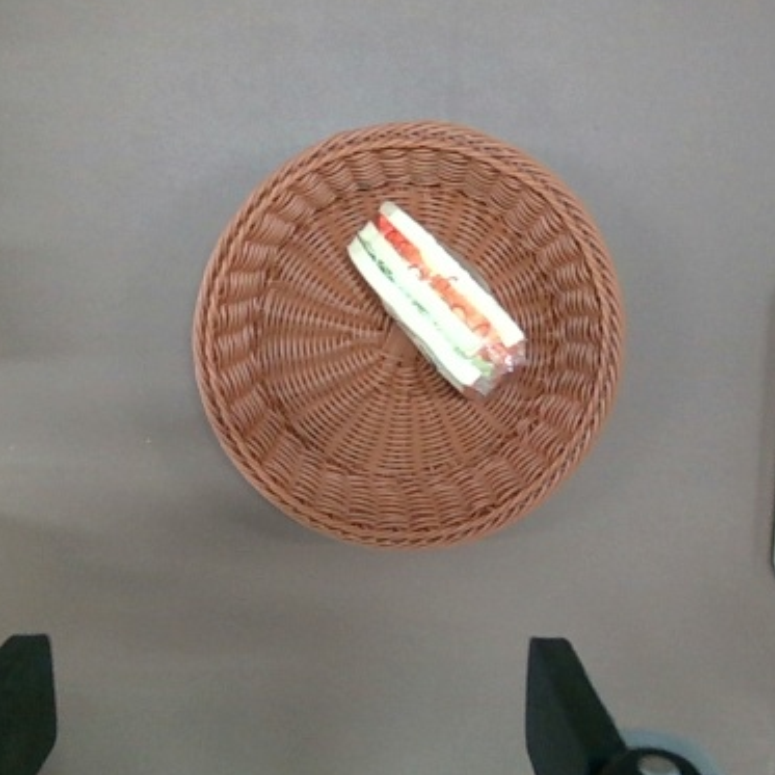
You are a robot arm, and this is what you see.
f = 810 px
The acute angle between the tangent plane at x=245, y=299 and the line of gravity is 35 deg.
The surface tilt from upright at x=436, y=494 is 44 deg.
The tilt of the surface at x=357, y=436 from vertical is 89 deg.
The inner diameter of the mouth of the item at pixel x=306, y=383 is 27.5 cm.
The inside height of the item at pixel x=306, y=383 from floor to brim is 4.7 cm.
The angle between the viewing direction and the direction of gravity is 11 deg.
